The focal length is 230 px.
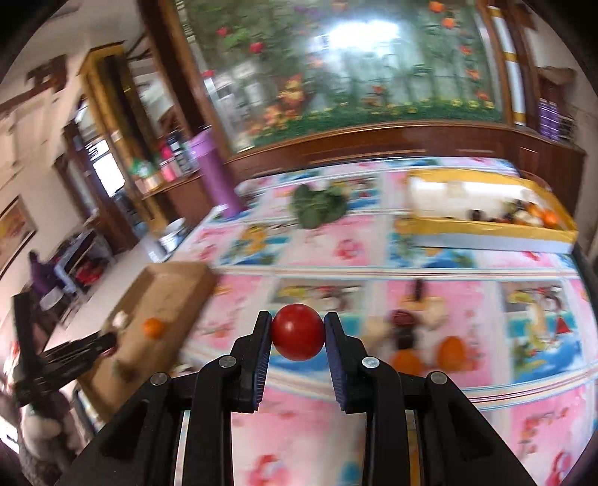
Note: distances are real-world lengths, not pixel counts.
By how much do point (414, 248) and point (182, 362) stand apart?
348mm

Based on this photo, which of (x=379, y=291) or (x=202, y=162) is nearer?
(x=379, y=291)

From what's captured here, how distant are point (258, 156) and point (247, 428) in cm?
141.9

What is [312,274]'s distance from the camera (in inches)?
12.19

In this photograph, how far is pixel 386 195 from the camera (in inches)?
16.05

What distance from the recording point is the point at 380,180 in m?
0.443

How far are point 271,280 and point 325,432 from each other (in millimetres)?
219

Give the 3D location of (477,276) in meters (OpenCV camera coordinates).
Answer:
(0.221, 0.022, 0.214)

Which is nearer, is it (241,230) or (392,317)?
(392,317)

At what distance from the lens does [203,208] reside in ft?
5.174

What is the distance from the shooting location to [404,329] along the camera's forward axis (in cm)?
18.7

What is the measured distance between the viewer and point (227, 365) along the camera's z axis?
75mm

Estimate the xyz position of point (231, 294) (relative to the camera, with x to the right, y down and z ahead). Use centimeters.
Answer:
(-9.5, 5.4, 33.2)

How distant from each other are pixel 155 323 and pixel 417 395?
339 millimetres

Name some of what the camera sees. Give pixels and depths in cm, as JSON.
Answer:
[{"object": "tabletop", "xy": [318, 254], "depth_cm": 33.9}, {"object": "glossy red tomato-like fruit", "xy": [298, 332], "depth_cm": 10.7}]

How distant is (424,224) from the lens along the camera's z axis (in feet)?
0.823

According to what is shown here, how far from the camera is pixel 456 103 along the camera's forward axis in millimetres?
780

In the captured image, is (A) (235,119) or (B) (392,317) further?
(A) (235,119)
